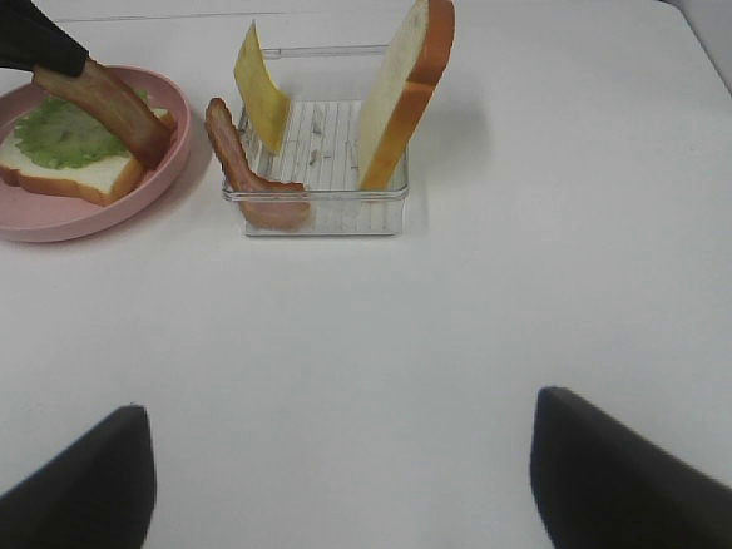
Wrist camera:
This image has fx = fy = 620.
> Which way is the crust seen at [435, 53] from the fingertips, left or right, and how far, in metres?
0.074 m to the right
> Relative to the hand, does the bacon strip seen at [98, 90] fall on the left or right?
left
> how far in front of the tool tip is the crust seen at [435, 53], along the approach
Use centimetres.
roughly 32.9 cm
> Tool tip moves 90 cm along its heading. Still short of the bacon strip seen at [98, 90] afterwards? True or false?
false
